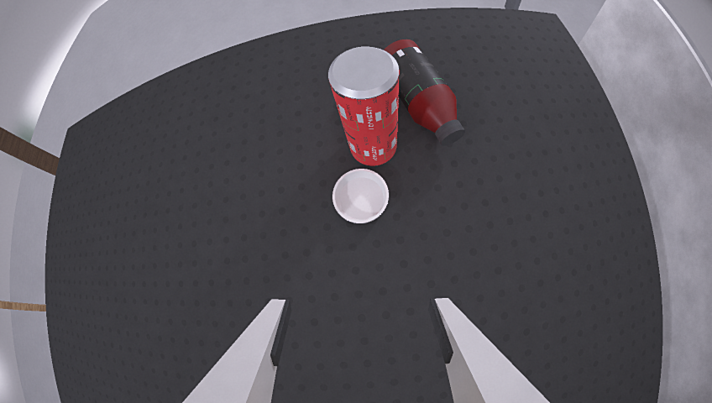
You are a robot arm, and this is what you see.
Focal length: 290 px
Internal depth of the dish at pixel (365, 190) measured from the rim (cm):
1.1
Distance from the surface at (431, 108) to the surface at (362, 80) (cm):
11.2
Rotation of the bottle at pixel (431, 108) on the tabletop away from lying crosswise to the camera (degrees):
67
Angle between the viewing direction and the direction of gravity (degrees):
16
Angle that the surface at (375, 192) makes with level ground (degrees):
0
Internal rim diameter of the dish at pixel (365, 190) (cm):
5.3
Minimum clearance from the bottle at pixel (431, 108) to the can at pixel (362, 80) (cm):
2.3
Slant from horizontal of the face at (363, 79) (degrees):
0
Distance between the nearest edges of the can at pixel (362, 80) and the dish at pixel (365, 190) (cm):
0.8
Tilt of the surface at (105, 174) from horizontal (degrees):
0
